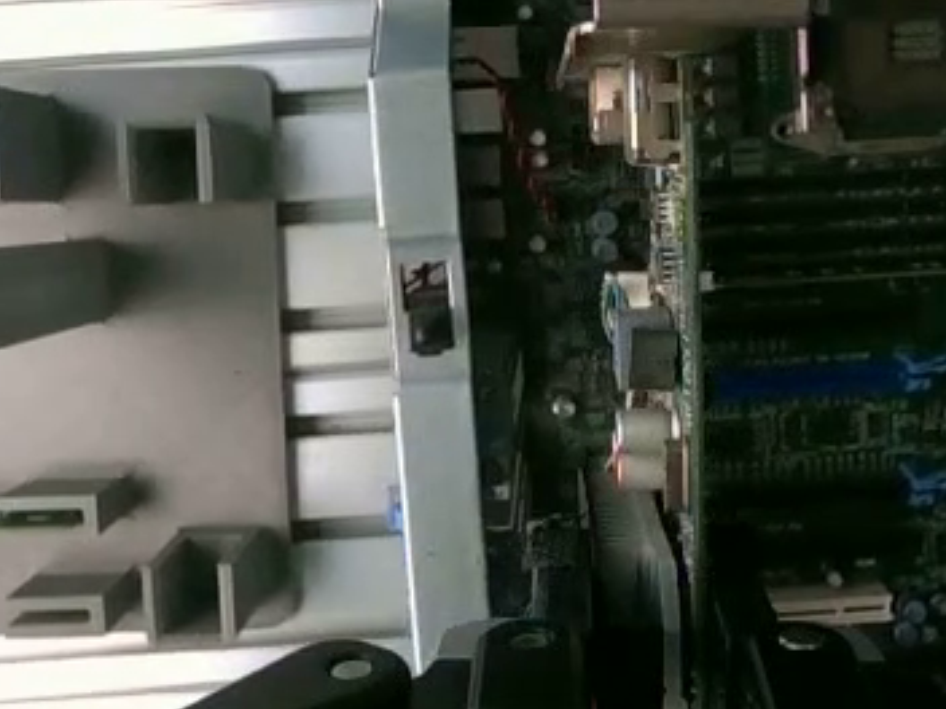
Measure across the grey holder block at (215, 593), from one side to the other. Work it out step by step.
Actual size ≈ 3.8 cm
Edge pixels: (215, 530), (215, 637)
Size in the image = 637 - 530 = 107 px
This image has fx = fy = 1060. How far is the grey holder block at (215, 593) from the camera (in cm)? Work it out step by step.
Distance from the camera = focal length * actual size / size in the image = 1060 * 3.8 / 107 = 37.6 cm
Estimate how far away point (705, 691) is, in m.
0.126
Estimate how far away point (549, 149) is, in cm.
36.3
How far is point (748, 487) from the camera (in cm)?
37.8
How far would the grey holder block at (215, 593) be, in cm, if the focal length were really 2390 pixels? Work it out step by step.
Distance from the camera = focal length * actual size / size in the image = 2390 * 3.8 / 107 = 84.9 cm
